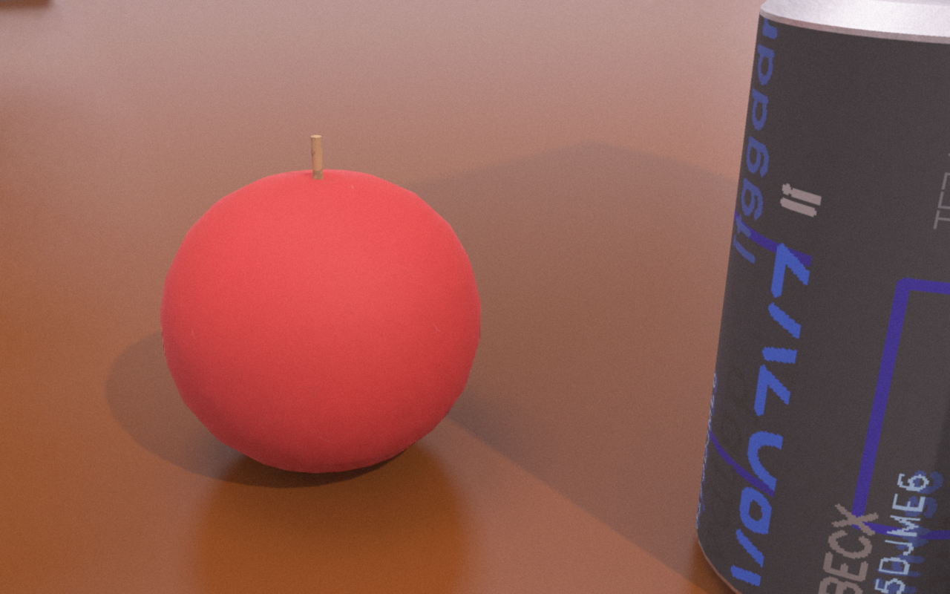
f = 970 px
whether pixel (715, 270) is farther from the viewer than pixel (716, 391)
(yes/no) Yes.
How far is pixel (276, 268) from where the picture was taken? Reply in plain English. I'd say 0.208 m.
For pixel (403, 272) and pixel (906, 461), which is farther from the camera? Reply in plain English. Pixel (403, 272).
